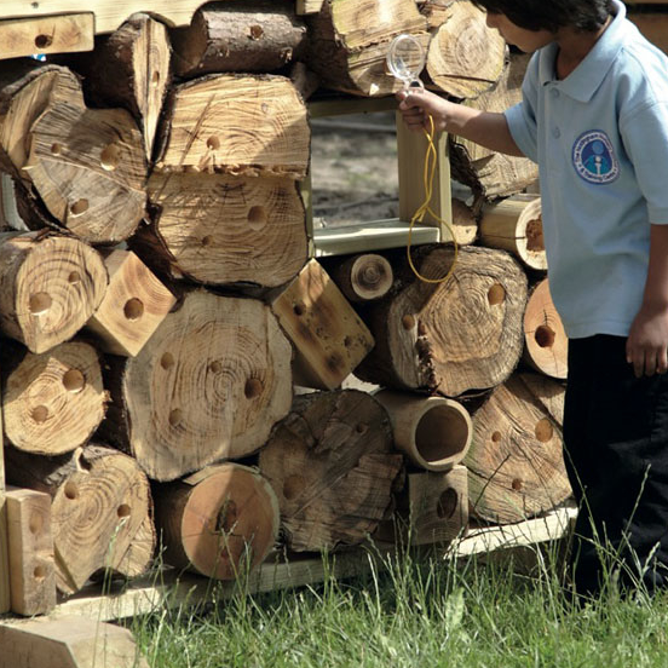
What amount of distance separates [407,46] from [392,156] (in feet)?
33.3

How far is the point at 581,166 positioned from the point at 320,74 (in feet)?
2.75

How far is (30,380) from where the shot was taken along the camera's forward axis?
6.76 metres

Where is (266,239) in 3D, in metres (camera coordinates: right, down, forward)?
(-0.15, -0.21, 7.30)

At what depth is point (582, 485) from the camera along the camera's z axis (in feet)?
23.7

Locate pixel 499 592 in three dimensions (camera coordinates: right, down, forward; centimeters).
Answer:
(36, 56, 720)

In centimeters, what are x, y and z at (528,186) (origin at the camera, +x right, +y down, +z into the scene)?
(48, -36, 824)

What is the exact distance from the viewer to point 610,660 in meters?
6.27

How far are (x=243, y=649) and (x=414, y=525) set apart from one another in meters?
1.18

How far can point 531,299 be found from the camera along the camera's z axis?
26.4 feet

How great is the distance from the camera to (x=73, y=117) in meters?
6.69

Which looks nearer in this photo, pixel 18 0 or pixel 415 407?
pixel 18 0

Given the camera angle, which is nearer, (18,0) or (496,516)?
(18,0)

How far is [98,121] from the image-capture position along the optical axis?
6.76 m

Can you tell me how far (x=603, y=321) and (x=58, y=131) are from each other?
121cm

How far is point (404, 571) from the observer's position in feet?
25.0

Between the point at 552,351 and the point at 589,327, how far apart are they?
1182 millimetres

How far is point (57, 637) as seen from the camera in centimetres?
658

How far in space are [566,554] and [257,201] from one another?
132 cm

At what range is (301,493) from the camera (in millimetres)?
7618
